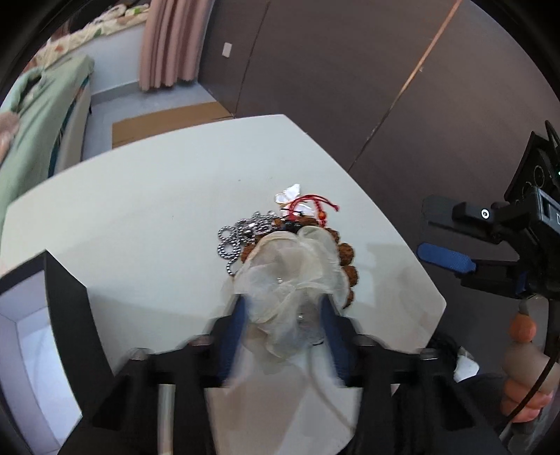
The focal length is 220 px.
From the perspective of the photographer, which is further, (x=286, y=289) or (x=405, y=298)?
(x=405, y=298)

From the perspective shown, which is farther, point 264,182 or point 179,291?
point 264,182

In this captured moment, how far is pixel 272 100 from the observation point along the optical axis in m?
0.764

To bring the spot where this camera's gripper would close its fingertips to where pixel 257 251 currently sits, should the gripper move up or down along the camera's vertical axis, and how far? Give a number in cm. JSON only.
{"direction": "up", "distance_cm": 3.0}

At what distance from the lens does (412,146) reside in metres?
0.446

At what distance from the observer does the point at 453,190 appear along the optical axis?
0.400m

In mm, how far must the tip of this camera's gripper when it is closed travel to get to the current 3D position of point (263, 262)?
26

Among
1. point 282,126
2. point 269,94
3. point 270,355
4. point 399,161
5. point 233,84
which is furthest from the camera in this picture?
point 233,84

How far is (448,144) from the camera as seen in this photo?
1.189 feet

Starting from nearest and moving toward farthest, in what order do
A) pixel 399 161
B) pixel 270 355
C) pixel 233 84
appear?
pixel 270 355, pixel 399 161, pixel 233 84

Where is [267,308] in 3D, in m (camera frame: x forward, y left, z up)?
(0.115, 0.008, -0.035)

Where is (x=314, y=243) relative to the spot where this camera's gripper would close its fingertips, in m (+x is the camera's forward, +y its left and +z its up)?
(0.001, -0.020, 0.035)

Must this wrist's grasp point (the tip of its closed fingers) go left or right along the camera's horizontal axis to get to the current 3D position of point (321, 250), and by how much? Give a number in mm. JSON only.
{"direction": "right", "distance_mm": 25}

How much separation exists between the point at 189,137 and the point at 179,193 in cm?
9.3

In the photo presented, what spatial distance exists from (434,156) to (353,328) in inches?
21.23

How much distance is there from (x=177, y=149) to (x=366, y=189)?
0.564 meters

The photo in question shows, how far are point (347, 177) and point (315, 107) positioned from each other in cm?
52.9

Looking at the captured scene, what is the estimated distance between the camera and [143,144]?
0.637ft

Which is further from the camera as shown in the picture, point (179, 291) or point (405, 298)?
point (405, 298)

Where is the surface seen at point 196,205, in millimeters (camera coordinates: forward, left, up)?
(177, 75, 34)

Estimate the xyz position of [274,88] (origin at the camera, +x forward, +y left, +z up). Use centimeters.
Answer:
(72.6, 3.2, 63.9)

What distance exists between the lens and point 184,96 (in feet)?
3.487

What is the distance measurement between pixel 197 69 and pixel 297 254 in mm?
1695

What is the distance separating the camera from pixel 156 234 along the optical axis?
0.498ft

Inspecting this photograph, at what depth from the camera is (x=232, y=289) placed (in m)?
0.151

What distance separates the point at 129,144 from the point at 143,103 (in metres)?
1.262

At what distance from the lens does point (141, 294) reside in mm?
126
